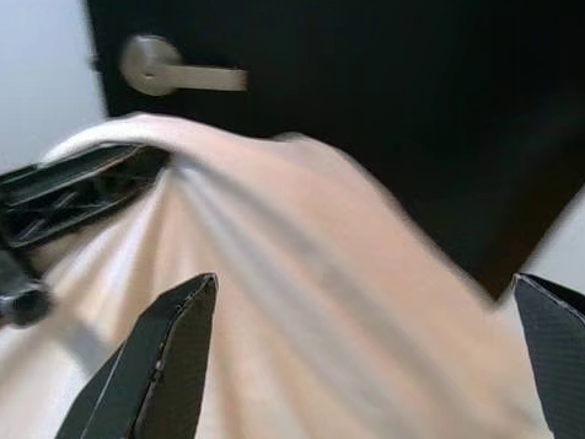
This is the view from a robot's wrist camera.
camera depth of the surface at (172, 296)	10.0 centimeters
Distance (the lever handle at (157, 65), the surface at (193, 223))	45.9 centimeters
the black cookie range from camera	No black cookie visible
